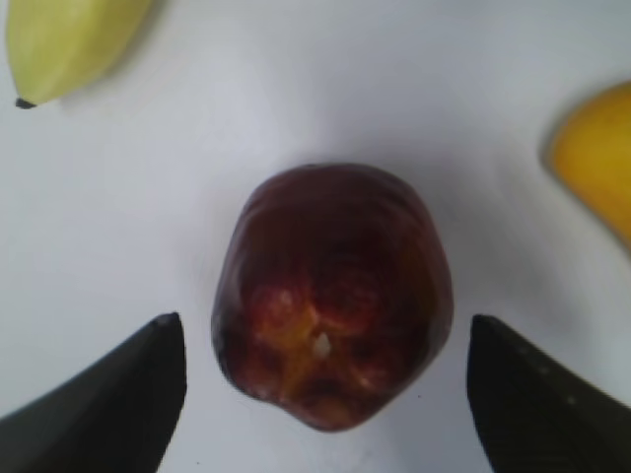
You're looking through the wrist camera. How would you move to aim straight at the apple (m)?
Right by 0.001 m and up by 0.015 m

Determine the lateral and vertical displacement of the end effector required to align it with the yellow banana at (x=62, y=41) in the gripper's own frame. Give it in m.
Left by 0.076 m and up by 0.072 m

What's the remaining forward stroke to the yellow banana at (x=62, y=41) (m)?
0.049 m

